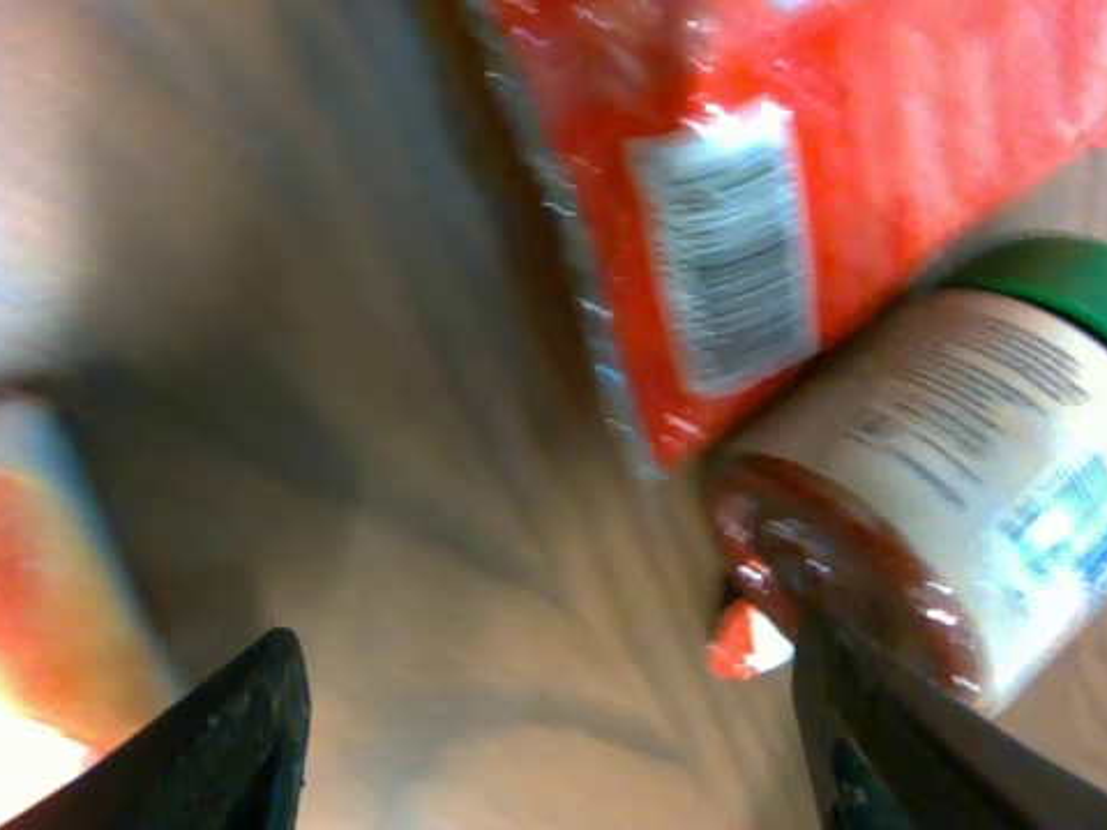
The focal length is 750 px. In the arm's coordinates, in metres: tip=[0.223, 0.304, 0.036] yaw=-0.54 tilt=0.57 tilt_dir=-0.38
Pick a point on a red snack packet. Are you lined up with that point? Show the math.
Red snack packet: at (815, 208)
Going straight down, the gripper lands at: (398, 539)
Offset right in the image ≈ 0.055 m
Offset up in the image ≈ 0.056 m
Image right, in the arm's axes = (cos(yaw), sin(yaw)) = (cos(-0.54), sin(-0.54)) = (0.858, -0.514)
Image up, in the arm's axes = (-sin(yaw), cos(yaw)) = (0.514, 0.858)
Move = offset right × image right + offset up × image up = 0.055 × (0.858, -0.514) + 0.056 × (0.514, 0.858) = (0.076, 0.020) m
Goal = tip + move = (0.223, 0.304) + (0.076, 0.020) = (0.299, 0.324) m
Length of the move = √(0.076² + 0.020²) = 0.079 m
Lined up (within 0.02 m)? 0.079 ≥ 0.02, so no
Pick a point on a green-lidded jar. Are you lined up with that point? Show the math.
Green-lidded jar: at (990, 499)
Going straight down, the gripper lands at: (398, 539)
Offset right in the image ≈ 0.081 m
Offset up in the image ≈ 0.010 m
Image right, in the arm's axes = (cos(yaw), sin(yaw)) = (cos(-0.54), sin(-0.54)) = (0.858, -0.514)
Image up, in the arm's axes = (-sin(yaw), cos(yaw)) = (0.514, 0.858)
Move = offset right × image right + offset up × image up = 0.081 × (0.858, -0.514) + 0.010 × (0.514, 0.858) = (0.075, -0.033) m
Goal = tip + move = (0.223, 0.304) + (0.075, -0.033) = (0.298, 0.271) m
Length of the move = √(0.075² + (-0.033)²) = 0.082 m
Lined up (within 0.02 m)? 0.082 ≥ 0.02, so no
